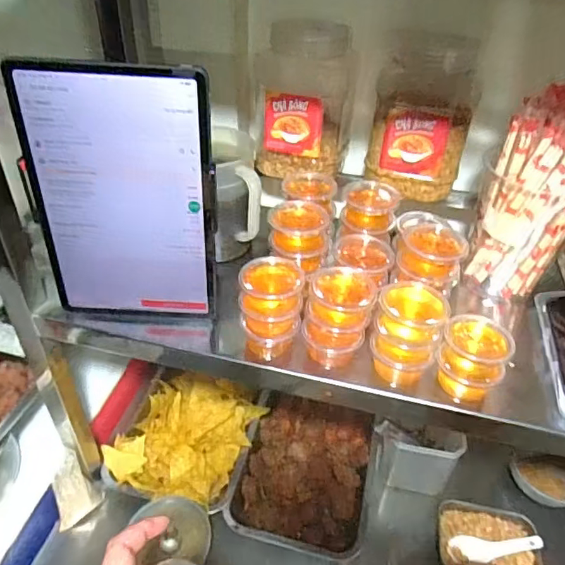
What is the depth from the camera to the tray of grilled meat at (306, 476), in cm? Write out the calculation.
Edge pixels: (322, 402), (287, 549)
Real size parallel to the image plane ≈ 23.9 cm
Apparent size = √((322 − 287)² + (549 − 402)²) = 151 px
Focal length ≈ 500 px
Distance = focal length × real size ÷ apparent size = 500 × 23.9 ÷ 151 = 79.1 cm
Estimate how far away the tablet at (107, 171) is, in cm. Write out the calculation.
Edge pixels: (107, 62), (107, 313)
Real size parallel to the image plane ≈ 23.4 cm
Apparent size = 313 − 62 = 251 px
Distance = focal length × real size ÷ apparent size = 500 × 23.4 ÷ 251 = 46.6 cm
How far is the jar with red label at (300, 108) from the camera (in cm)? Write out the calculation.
Edge pixels: (305, 18), (305, 172)
Real size parallel to the image plane ≈ 19.0 cm
Apparent size = 172 − 18 = 154 px
Distance = focal length × real size ÷ apparent size = 500 × 19.0 ÷ 154 = 61.7 cm
